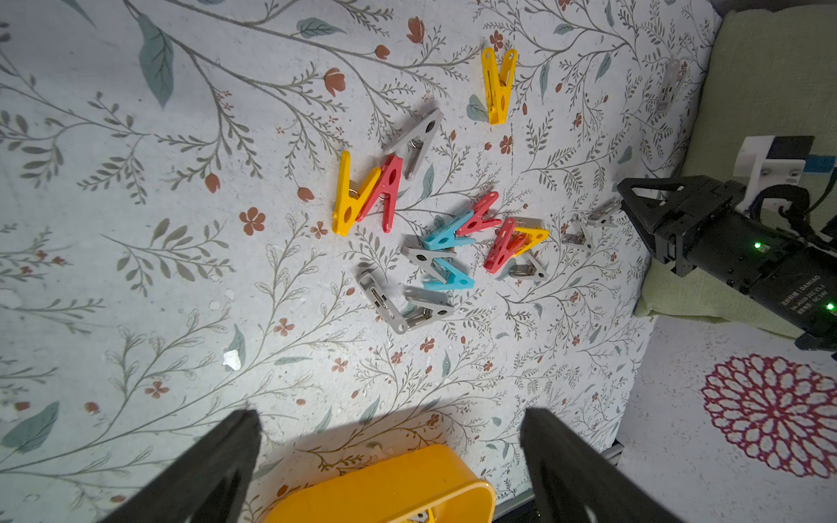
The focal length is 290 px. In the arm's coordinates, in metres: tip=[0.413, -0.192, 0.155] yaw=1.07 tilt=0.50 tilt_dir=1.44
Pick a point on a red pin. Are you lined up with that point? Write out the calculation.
Red pin: at (390, 177)
Where the gripper would land: (307, 276)
Gap right in the picture ≈ 0.069 m
Gap up in the picture ≈ 0.068 m
Picture right, in the arm's axes = (cos(yaw), sin(yaw)) = (cos(1.07), sin(1.07)) = (0.480, 0.877)
Picture up, in the arm's axes = (-sin(yaw), cos(yaw)) = (-0.877, 0.480)
Move = gap right × picture right + gap up × picture up = 0.069 × (0.480, 0.877) + 0.068 × (-0.877, 0.480) = (-0.027, 0.093) m
Goal = tip + move = (0.413, -0.192) + (-0.027, 0.093) = (0.386, -0.099) m
Distance to move = √((-0.027)² + 0.093²) = 0.097 m
Lined up (within 0.02 m)? 0.097 ≥ 0.02, so no
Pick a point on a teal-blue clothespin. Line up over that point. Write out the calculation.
Teal-blue clothespin: at (443, 238)
Where the gripper would land: (307, 276)
Gap right in the picture ≈ 0.120 m
Gap up in the picture ≈ 0.016 m
Picture right, in the arm's axes = (cos(yaw), sin(yaw)) = (cos(1.07), sin(1.07)) = (0.480, 0.877)
Picture up, in the arm's axes = (-sin(yaw), cos(yaw)) = (-0.877, 0.480)
Move = gap right × picture right + gap up × picture up = 0.120 × (0.480, 0.877) + 0.016 × (-0.877, 0.480) = (0.044, 0.113) m
Goal = tip + move = (0.413, -0.192) + (0.044, 0.113) = (0.457, -0.079) m
Distance to move = √(0.044² + 0.113²) = 0.121 m
Lined up before moving (within 0.02 m)? 0.121 ≥ 0.02, so no
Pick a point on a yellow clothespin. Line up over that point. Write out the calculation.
Yellow clothespin: at (498, 84)
Where the gripper would land: (307, 276)
Gap right in the picture ≈ 0.169 m
Gap up in the picture ≈ 0.138 m
Picture right, in the arm's axes = (cos(yaw), sin(yaw)) = (cos(1.07), sin(1.07)) = (0.480, 0.877)
Picture up, in the arm's axes = (-sin(yaw), cos(yaw)) = (-0.877, 0.480)
Move = gap right × picture right + gap up × picture up = 0.169 × (0.480, 0.877) + 0.138 × (-0.877, 0.480) = (-0.040, 0.214) m
Goal = tip + move = (0.413, -0.192) + (-0.040, 0.214) = (0.373, 0.022) m
Distance to move = √((-0.040)² + 0.214²) = 0.218 m
Lined up before moving (within 0.02 m)? 0.218 ≥ 0.02, so no
